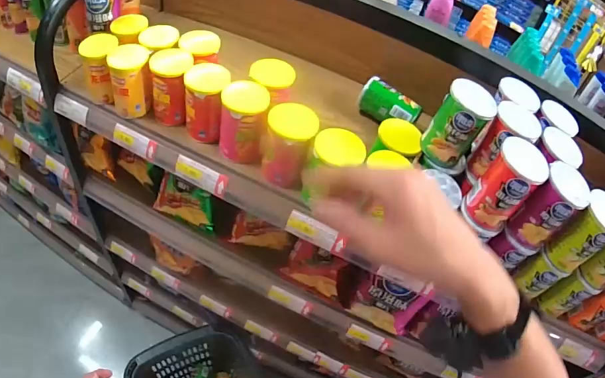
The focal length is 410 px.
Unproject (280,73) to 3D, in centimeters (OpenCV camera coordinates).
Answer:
(-3.3, -18.3, 62.6)

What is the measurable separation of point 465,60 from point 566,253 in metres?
0.440

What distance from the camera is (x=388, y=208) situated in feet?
0.962

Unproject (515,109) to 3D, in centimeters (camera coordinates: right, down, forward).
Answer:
(30.3, -11.2, 51.5)

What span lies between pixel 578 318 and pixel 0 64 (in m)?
1.310

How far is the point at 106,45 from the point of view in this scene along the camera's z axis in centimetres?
61.0

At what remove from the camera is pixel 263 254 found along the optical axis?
836mm

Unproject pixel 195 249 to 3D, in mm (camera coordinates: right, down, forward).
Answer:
(-239, 136, 888)

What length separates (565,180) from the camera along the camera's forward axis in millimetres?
438

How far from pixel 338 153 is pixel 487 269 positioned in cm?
28.7

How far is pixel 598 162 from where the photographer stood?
705mm

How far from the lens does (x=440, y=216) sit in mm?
296

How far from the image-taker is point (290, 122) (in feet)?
1.845

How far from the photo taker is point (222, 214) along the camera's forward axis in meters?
0.852

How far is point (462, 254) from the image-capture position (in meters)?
0.290
